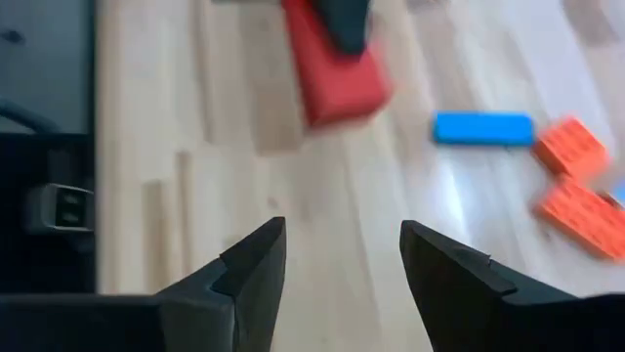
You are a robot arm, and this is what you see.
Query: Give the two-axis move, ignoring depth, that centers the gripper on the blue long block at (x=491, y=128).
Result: right 13 centimeters, up 0 centimeters
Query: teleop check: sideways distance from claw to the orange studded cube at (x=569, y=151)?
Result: right 19 centimeters
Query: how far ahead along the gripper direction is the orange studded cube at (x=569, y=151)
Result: 14 centimeters
